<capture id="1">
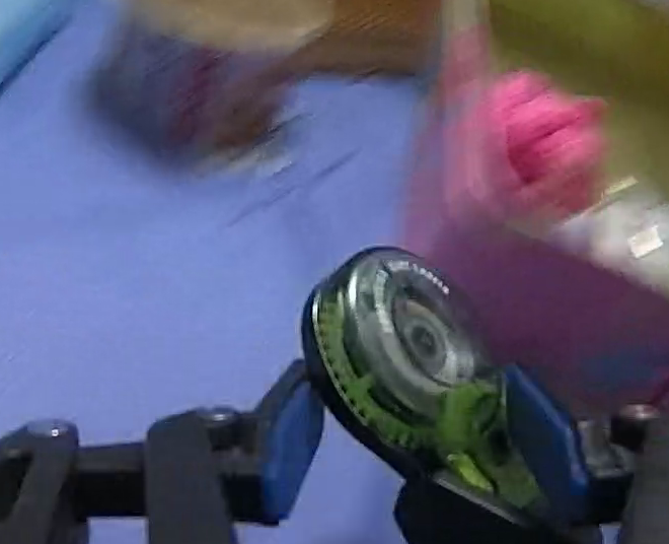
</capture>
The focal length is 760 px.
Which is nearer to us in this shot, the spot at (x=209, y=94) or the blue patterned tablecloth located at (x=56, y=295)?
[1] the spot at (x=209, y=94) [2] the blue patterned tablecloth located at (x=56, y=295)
2
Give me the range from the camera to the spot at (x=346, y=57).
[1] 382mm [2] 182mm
1
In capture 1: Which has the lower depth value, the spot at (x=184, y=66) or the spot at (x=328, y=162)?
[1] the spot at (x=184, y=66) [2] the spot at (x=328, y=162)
1
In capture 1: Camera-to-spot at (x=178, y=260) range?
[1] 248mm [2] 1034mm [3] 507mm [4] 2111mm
1
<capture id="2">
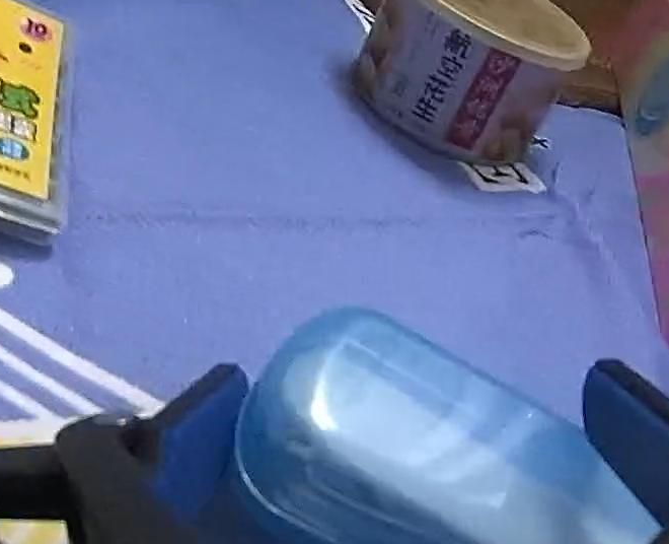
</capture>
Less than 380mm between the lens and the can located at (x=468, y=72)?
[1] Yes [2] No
1
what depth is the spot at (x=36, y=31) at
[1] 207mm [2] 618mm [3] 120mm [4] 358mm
1
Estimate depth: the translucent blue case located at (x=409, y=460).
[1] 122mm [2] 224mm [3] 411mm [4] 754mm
1
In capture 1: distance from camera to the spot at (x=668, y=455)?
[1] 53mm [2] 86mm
2
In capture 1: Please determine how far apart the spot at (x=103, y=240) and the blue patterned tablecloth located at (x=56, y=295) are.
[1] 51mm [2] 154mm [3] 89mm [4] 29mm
4
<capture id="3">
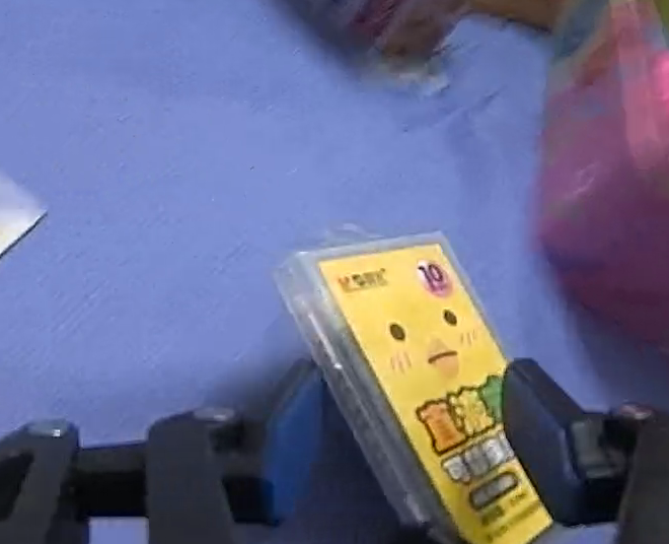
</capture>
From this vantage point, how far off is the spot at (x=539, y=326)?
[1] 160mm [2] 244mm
2
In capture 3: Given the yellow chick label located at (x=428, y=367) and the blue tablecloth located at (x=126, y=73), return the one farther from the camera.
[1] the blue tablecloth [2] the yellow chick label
1
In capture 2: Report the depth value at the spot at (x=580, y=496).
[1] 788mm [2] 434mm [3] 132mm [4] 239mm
3
